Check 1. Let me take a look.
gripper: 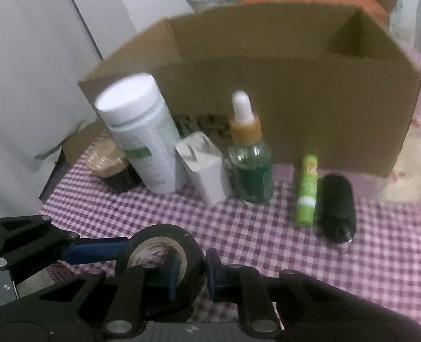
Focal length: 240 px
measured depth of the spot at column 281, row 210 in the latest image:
19.4 centimeters.
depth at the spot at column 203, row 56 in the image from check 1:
37.6 centimeters.
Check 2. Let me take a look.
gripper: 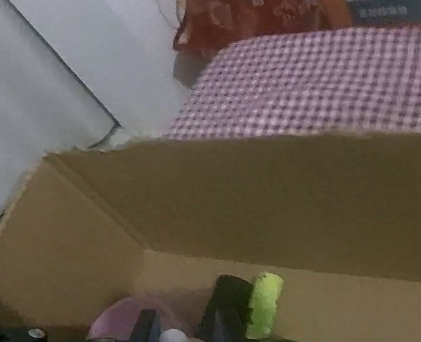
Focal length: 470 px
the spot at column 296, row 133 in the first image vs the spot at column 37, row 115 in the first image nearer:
The spot at column 296, row 133 in the first image.
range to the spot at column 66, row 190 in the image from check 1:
27.7 centimeters.
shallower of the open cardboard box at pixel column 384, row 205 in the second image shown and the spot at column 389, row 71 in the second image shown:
The open cardboard box at pixel column 384, row 205 in the second image shown.
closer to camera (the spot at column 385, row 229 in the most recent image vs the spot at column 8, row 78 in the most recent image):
The spot at column 385, row 229 in the most recent image.
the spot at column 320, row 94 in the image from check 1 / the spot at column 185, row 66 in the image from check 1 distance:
9.8 centimeters.
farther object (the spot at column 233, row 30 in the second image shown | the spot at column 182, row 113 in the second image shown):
The spot at column 233, row 30 in the second image shown.
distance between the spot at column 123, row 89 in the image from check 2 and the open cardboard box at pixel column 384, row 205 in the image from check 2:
98.9 centimeters.
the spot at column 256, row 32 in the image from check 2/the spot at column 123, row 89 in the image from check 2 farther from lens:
The spot at column 123, row 89 in the image from check 2.
